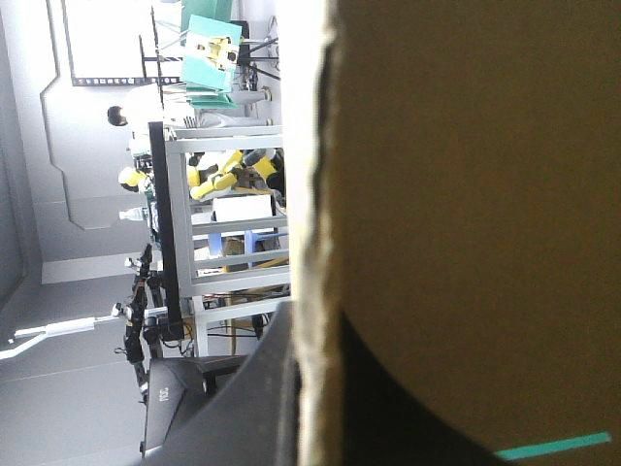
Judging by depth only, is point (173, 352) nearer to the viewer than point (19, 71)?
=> yes
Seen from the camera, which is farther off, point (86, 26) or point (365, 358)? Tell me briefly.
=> That's point (86, 26).
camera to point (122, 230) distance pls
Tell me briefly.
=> The camera is 23.2 ft from point (122, 230).
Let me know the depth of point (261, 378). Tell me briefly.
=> 0.3 ft from the camera.
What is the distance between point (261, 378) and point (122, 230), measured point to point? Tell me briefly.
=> Straight line: 24.6 ft.
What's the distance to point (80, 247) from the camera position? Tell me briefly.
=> That's 23.1 ft.
